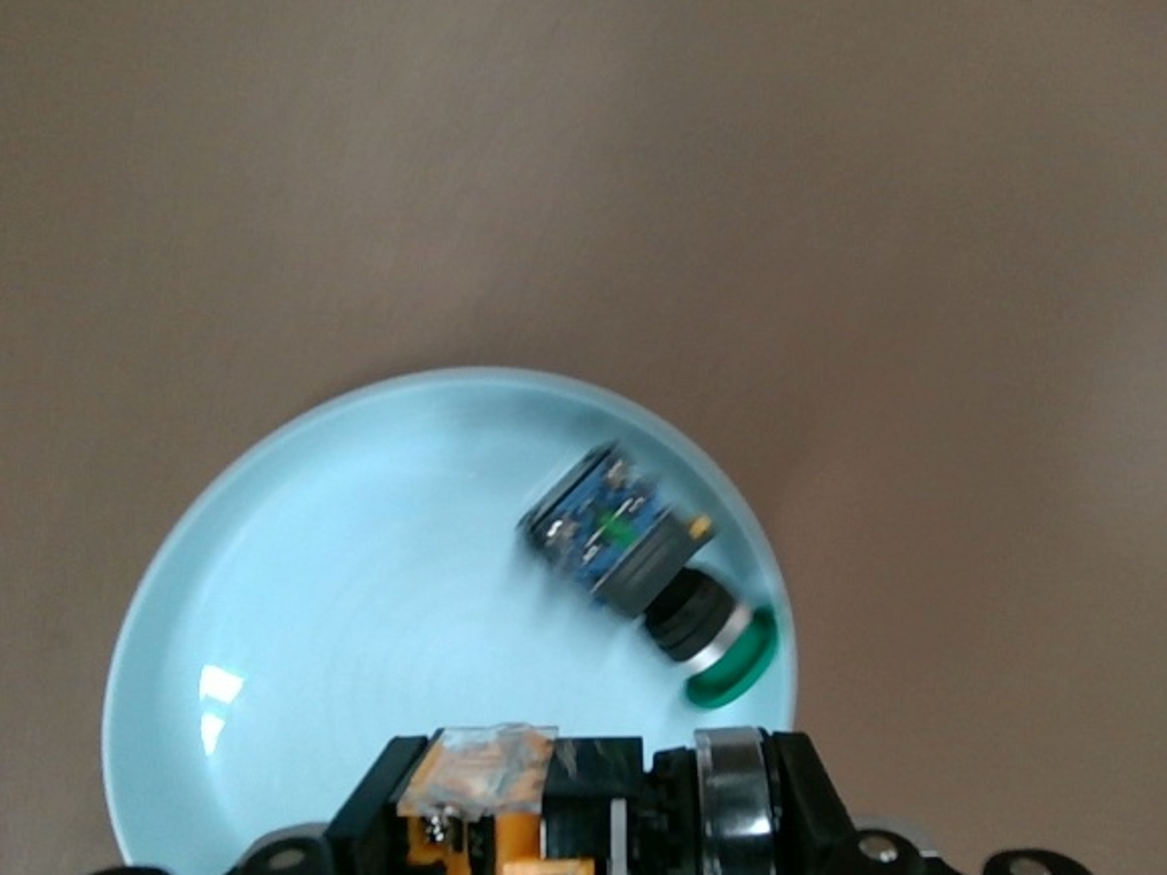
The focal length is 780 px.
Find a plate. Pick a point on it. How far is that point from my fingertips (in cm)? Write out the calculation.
Where the fingertips would meet: pixel (602, 765), depth ≈ 16.4 cm
Plate: pixel (347, 597), depth ≈ 22.0 cm
Ahead = object depth - fingertip depth = 22.0 - 16.4 = 5.6 cm
Right of the fingertips ≈ -7.5 cm
Down from the fingertips ≈ -2.6 cm
Straight-line distance = √(ahead² + right² + down²) = √(5.6² + (-7.5)² + (-2.6)²) = 9.7 cm
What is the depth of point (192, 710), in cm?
20.6
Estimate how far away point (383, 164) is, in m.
0.22
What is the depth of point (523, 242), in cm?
23.6
